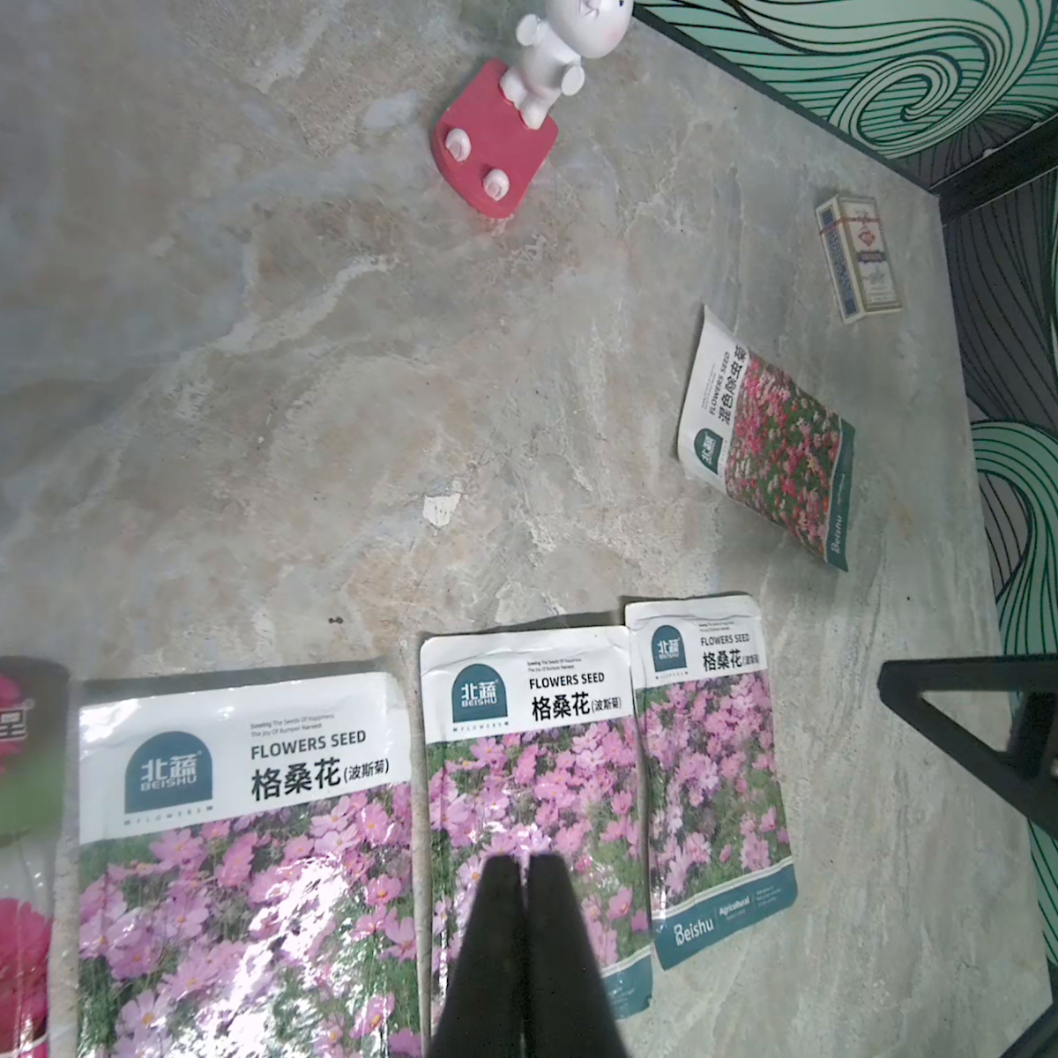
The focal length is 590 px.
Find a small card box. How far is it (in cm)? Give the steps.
Location: (858, 258)
Edges: (842, 196), (873, 313)
Size in pixels = sqrt((873 - 842)^2 + (313 - 196)^2) = 121 px
True size ≈ 8.8 cm
Depth = focal length * true size / size in pixels = 590 * 8.8 / 121 = 42.9 cm
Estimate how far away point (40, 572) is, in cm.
19.8
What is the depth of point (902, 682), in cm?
26.7
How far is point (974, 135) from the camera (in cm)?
55.8
